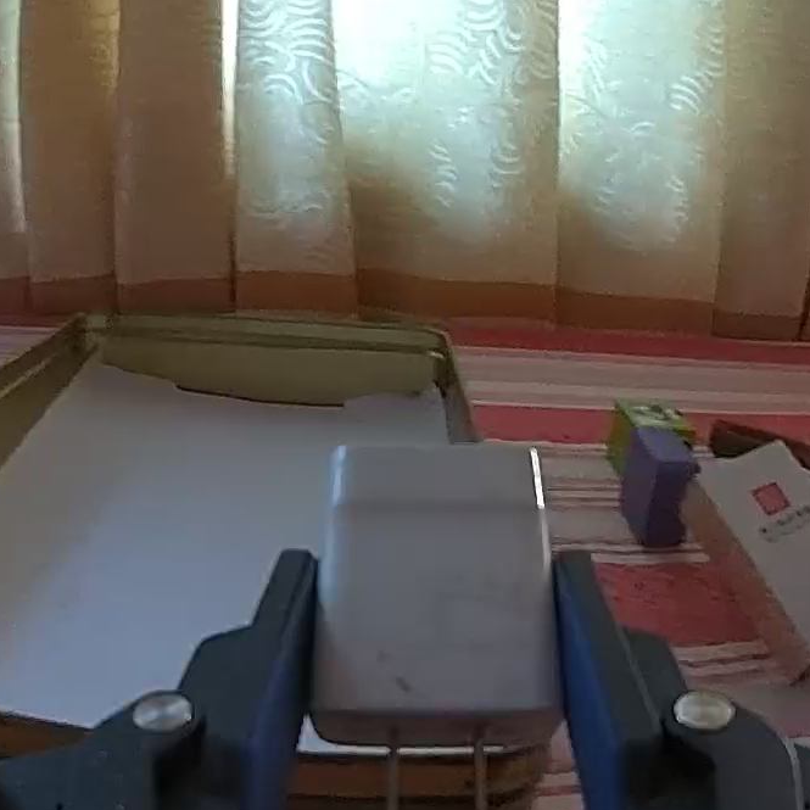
**Question:** Which way, leftward or rightward in the camera's view, must the white charger at (437,586) be slid to knock into the purple block at (657,482)?
**Answer:** Rightward

**Question:** Under the convention that brightness falls off with distance from the lens in a depth image, which object shows up more brightly, the purple block at (657,482) or the white charger at (437,586)?
**Answer:** The white charger

**Question:** Does a rightward nudge carry the purple block at (657,482) away from the centre or toward the centre of the image?
**Answer:** Away from the centre

